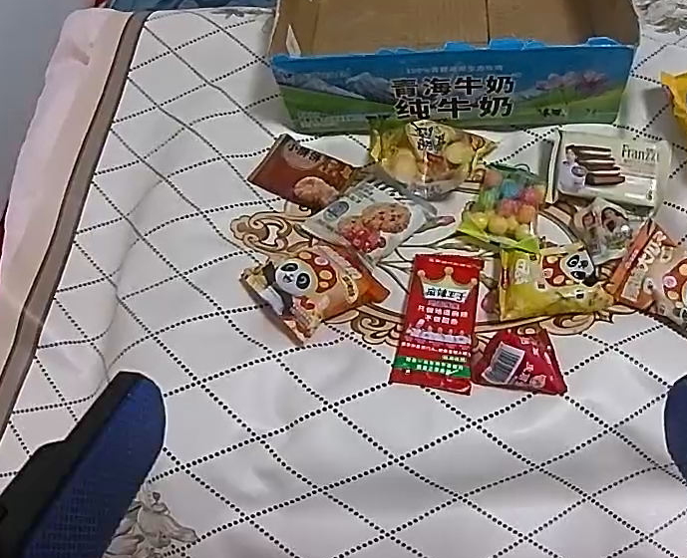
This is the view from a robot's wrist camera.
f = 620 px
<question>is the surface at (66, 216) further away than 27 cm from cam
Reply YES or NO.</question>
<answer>YES</answer>
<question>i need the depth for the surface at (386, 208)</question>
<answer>About 47.8 cm</answer>
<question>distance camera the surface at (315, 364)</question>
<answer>About 42.0 cm</answer>
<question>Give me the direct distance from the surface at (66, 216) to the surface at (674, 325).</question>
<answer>About 49.4 cm</answer>
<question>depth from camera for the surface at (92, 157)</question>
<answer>About 51.2 cm</answer>
